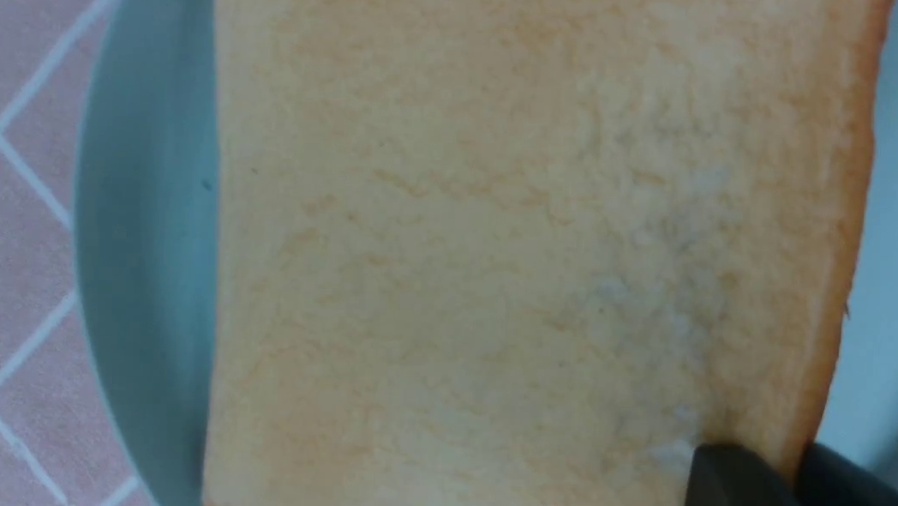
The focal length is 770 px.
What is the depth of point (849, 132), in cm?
10.4
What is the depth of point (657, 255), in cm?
11.3
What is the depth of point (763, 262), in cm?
10.9
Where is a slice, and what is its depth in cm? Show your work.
Location: (544, 182)
Opposite edges: (220, 286), (843, 303)
Size in the image = sqrt((843 - 220)^2 + (303 - 286)^2) = 623 px
True size: about 9.7 cm
Distance from the camera = focal length * true size / size in the image = 770 * 9.7 / 623 = 12.0 cm
